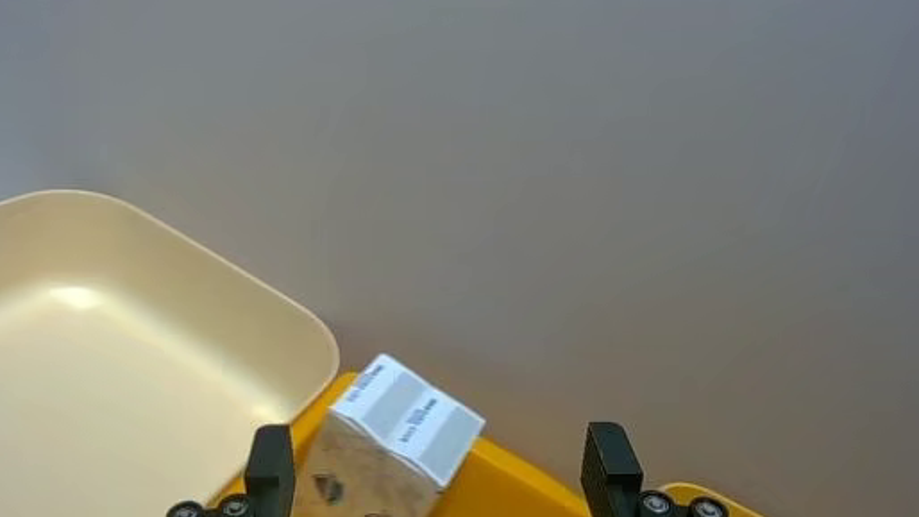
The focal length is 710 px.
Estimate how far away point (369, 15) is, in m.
0.354
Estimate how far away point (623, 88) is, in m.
0.313
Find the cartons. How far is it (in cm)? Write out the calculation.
Position in the image: (385, 457)
Endpoints: (318, 432), (433, 508)
Apparent span = √((433 - 318)² + (508 - 432)²) = 138 px
Actual span ≈ 7.1 cm
Distance from the camera = focal length × actual span / apparent span = 710 × 7.1 / 138 = 36.5 cm
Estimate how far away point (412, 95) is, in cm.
36.1
